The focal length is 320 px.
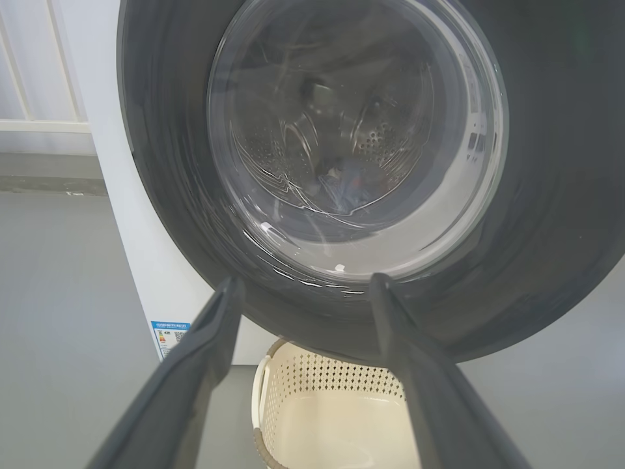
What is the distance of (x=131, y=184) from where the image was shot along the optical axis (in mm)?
405

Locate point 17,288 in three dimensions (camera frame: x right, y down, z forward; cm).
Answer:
(-69.6, 12.9, 73.6)

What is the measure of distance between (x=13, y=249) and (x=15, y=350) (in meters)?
0.367

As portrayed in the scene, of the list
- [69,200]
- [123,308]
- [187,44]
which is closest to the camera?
[187,44]

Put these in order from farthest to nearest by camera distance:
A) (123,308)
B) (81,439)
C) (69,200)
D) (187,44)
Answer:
1. (69,200)
2. (123,308)
3. (81,439)
4. (187,44)

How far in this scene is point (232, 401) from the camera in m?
0.562

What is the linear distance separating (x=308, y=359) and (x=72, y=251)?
0.724 metres

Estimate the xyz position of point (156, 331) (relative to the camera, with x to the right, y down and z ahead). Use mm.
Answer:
(-268, 170, 551)

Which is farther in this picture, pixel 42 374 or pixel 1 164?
pixel 1 164

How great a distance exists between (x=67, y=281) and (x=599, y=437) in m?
1.148

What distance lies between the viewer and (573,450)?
0.510 metres

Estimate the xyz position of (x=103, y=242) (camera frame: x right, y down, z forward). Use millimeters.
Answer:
(-584, 25, 889)

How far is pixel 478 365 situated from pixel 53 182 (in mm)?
1340

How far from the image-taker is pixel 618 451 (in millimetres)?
507

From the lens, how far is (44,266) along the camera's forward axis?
2.592 feet

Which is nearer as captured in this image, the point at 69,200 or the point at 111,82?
the point at 111,82

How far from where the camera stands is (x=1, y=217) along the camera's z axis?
0.953 meters

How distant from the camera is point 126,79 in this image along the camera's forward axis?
0.317 metres

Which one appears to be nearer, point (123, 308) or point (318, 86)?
point (318, 86)

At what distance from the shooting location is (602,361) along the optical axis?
2.218 feet

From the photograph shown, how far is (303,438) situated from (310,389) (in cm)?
7.9

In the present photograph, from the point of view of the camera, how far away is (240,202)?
0.412 metres

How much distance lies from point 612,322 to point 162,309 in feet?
3.469
